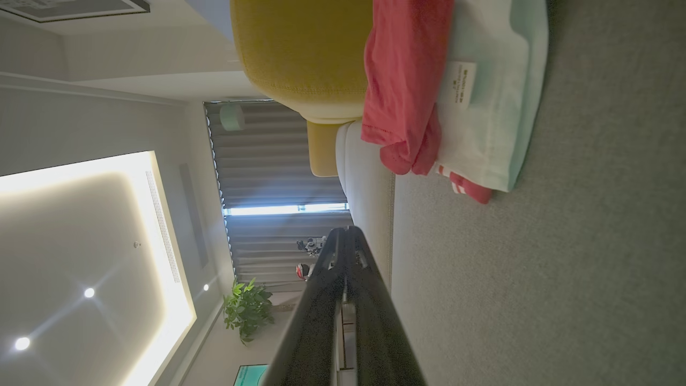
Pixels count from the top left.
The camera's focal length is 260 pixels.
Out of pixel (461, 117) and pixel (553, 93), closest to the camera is pixel (553, 93).
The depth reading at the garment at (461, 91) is 157 mm.
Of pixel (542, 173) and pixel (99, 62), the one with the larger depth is pixel (99, 62).
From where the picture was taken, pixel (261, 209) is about 4004 mm away.
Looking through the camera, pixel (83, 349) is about 2068 mm away.
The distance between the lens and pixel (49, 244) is 1838 mm.
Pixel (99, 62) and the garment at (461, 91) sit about 2387 mm from each other.
